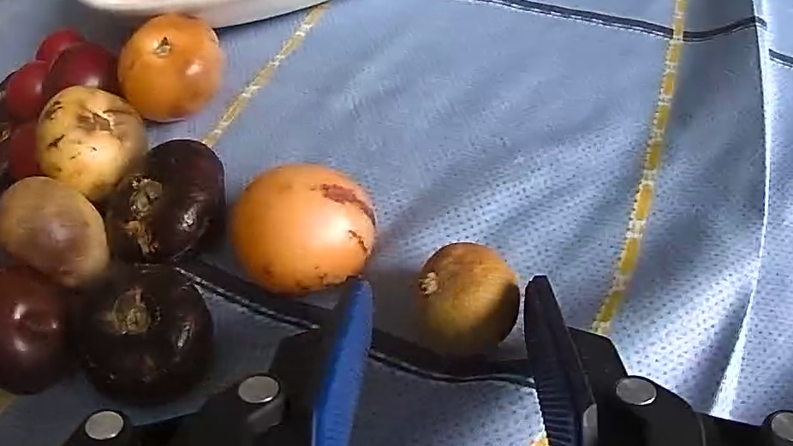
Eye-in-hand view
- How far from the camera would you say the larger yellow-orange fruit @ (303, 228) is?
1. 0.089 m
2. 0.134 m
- 2.
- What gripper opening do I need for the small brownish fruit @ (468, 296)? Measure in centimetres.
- 2.4 cm
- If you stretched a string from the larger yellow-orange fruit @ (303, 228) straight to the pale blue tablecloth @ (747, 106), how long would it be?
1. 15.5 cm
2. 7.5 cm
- 1.
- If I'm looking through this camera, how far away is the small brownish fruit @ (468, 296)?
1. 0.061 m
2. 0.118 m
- 2.
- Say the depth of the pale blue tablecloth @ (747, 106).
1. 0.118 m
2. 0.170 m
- 2.
